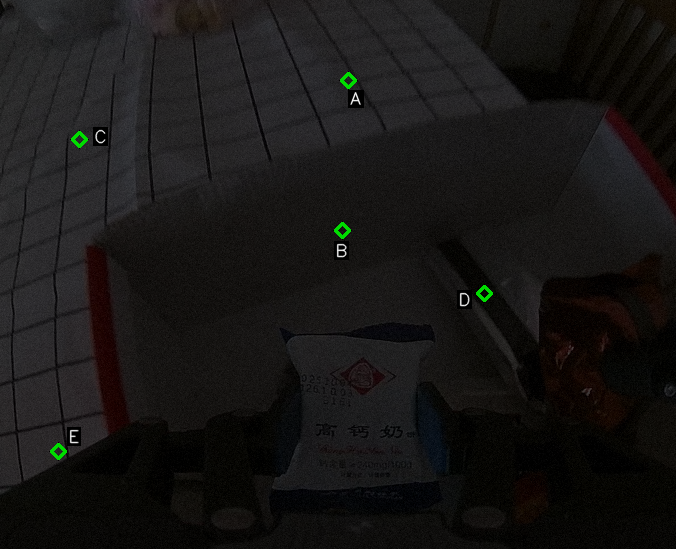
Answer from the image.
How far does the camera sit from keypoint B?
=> 223 millimeters.
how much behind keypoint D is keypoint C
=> 118 millimeters.
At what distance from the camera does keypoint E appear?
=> 217 millimeters.
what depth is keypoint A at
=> 357 millimeters.
